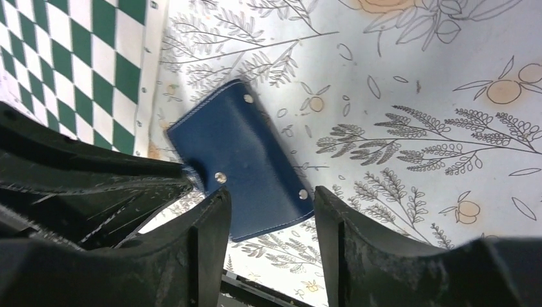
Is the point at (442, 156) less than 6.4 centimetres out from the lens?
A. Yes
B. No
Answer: B. No
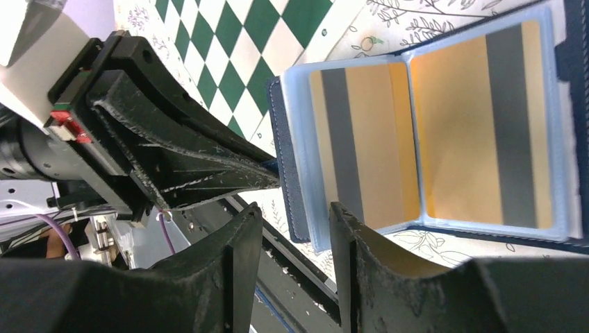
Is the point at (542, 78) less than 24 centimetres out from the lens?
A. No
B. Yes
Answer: B. Yes
